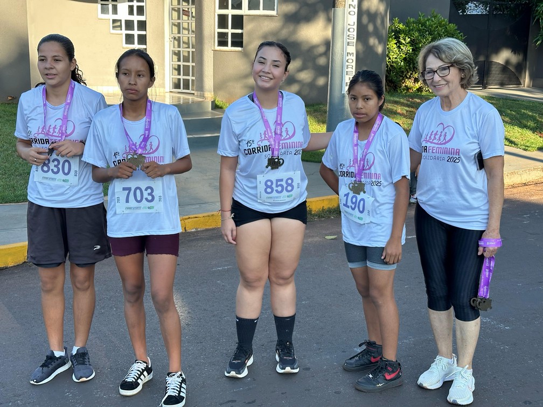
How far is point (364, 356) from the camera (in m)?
4.105
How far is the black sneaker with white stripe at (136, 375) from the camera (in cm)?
381.2
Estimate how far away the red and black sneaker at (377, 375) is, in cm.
385.7
